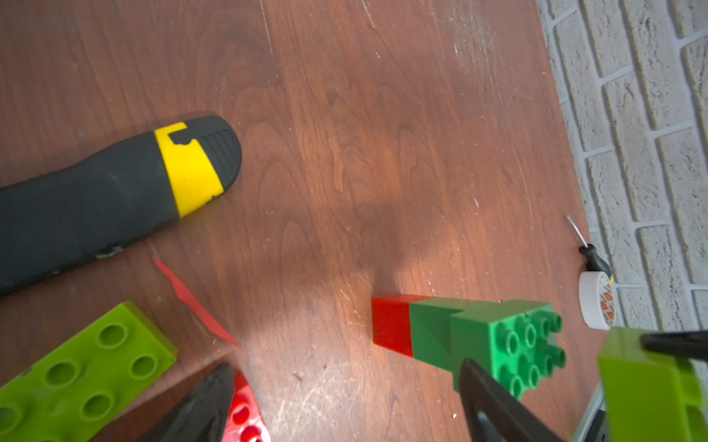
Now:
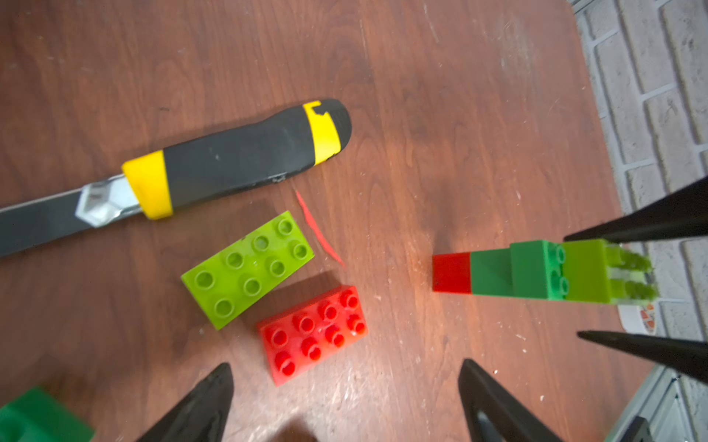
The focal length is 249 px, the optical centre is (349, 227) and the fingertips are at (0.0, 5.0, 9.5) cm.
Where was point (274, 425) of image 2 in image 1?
out of view
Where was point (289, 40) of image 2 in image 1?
[138, 31]
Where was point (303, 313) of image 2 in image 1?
out of view
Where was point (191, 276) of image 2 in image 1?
out of view
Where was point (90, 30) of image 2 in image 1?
out of view
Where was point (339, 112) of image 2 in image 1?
[218, 135]
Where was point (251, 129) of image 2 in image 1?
[48, 182]
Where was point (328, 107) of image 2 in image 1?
[198, 130]
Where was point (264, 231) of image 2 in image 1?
[65, 354]
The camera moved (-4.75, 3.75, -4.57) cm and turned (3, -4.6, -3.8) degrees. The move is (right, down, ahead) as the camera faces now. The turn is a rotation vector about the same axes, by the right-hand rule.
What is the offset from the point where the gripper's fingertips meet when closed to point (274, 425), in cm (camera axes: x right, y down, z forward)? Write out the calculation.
In image 1: out of view, so can't triangulate
Estimated depth ≈ 14.7 cm
Right of the camera ≈ -4.4 cm
Down from the camera ≈ 11.0 cm
Offset = (right, down, depth) - fingertips = (-4.4, 11.0, 14.7) - (0.0, 5.0, 9.5) = (-4.4, 6.0, 5.2) cm
Between the fingers? no
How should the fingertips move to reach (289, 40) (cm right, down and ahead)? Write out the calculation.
In image 1: (138, 31)
Lens distortion: small
Without the rotation = (138, 31) rotated by (-3, 4.6, 3.8) degrees = (189, 50)
Parallax in x = 189 - 289 = -100 px
Pixels from centre = 189 - 349 = -160 px
Depth = (focal length * move right - pixels from centre * move ahead) / parallax = (249 * (-4.75) - (-160) * (-4.57)) / (-100) = (-1182.75 - 731.2) / (-100) = -1913.95 / (-100) = 19.1 cm
Right of the camera ≈ -4.6 cm
Down from the camera ≈ -13.5 cm
Offset = (right, down, depth) - fingertips = (-4.6, -13.5, 19.1) - (0.0, 5.0, 9.5) = (-4.6, -18.5, 9.6) cm
Between the fingers? no
